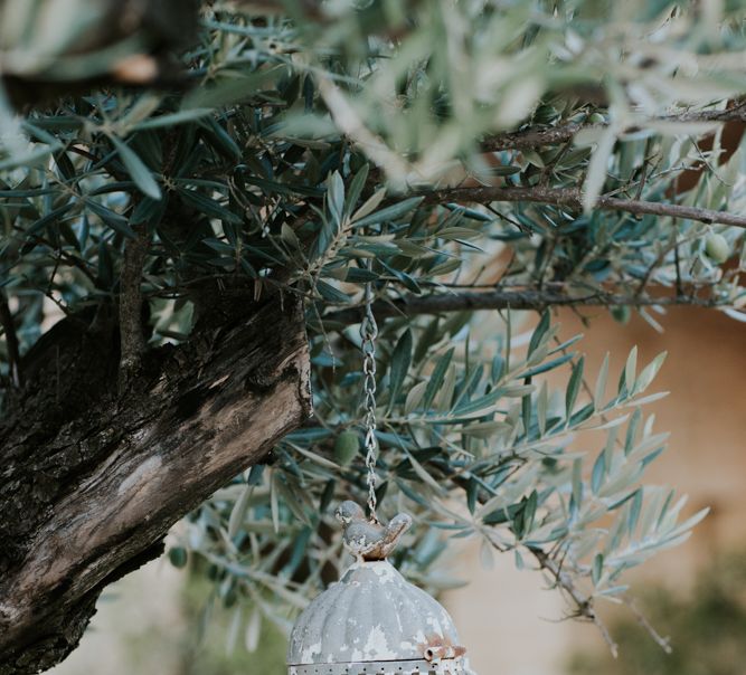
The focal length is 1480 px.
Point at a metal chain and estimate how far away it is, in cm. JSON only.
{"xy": [369, 392], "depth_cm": 123.7}
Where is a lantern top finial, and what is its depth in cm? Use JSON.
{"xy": [369, 532], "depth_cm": 120.3}
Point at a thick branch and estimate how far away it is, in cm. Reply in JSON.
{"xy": [501, 303], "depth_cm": 143.7}
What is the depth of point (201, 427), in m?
1.13
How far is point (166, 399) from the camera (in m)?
1.14
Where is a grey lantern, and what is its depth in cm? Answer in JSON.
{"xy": [375, 616], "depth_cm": 114.2}
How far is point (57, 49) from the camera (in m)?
0.76
